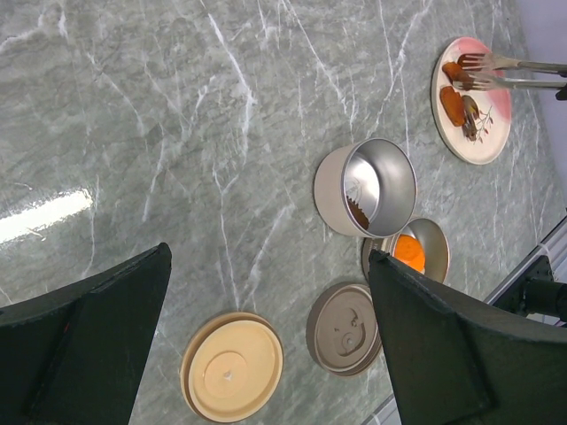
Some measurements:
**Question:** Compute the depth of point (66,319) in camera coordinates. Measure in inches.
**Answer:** 3 in

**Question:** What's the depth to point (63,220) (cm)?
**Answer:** 30 cm

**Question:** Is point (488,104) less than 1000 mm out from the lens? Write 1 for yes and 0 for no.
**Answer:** 1

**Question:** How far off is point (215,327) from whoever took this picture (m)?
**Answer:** 0.36 m

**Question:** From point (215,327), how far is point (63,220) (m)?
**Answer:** 0.17 m

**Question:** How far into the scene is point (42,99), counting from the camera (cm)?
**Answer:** 29 cm

